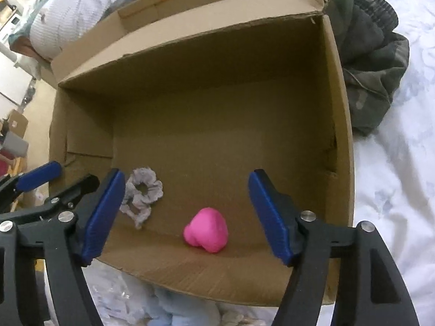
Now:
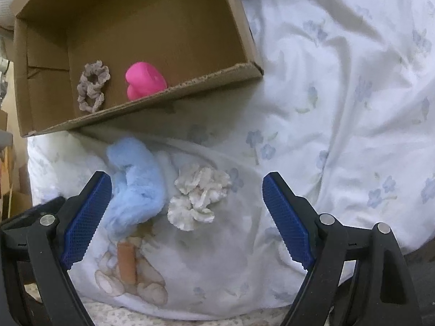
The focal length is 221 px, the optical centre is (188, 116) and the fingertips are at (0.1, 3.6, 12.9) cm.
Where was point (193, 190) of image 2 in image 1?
out of view
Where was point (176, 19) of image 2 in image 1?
[255, 161]
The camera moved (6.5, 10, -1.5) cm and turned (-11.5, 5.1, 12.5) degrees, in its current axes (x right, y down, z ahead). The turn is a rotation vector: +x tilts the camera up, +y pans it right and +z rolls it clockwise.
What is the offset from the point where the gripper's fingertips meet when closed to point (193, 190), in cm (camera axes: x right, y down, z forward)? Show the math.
In image 1: out of view, so can't triangulate
Depth by eye ~ 17.4 cm
Right of the camera ~ 0.4 cm
Down from the camera ~ 6.1 cm
From the fingertips = (right, down, depth) - fingertips = (0.4, 6.1, 17.4) - (0.1, 3.6, 12.9) = (0.3, 2.5, 4.5) cm
Between the fingers? no
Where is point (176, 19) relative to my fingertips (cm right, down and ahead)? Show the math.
In image 1: (255, 161)
Lens distortion: too large to triangulate
Depth by eye ~ 23.4 cm
Right of the camera ~ -1.3 cm
Down from the camera ~ -11.0 cm
From the fingertips = (right, down, depth) - fingertips = (-1.3, -11.0, 23.4) - (0.1, 3.6, 12.9) = (-1.4, -14.6, 10.5) cm
Between the fingers? no
